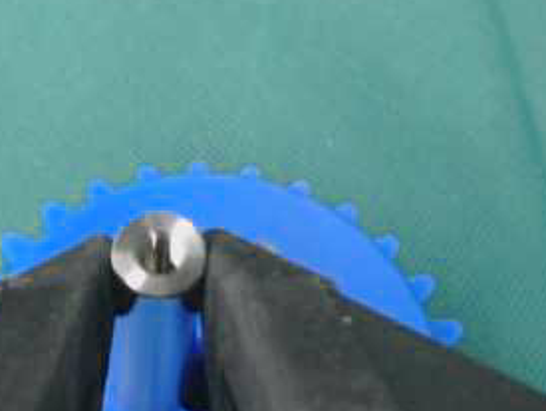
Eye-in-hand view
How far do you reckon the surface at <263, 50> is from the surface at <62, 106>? I get 4.5 centimeters.
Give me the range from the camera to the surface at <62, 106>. Roughly 26.8 centimeters.
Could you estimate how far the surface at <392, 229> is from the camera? Around 26.3 centimeters.
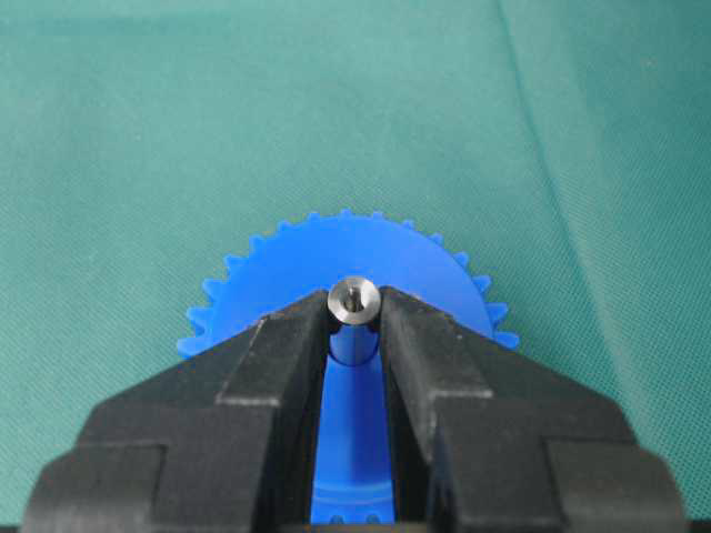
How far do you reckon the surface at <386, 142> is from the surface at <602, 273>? I get 8.6 centimeters.
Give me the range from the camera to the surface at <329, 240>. Roughly 18.3 centimeters.
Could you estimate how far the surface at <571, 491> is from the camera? Around 7.3 centimeters.
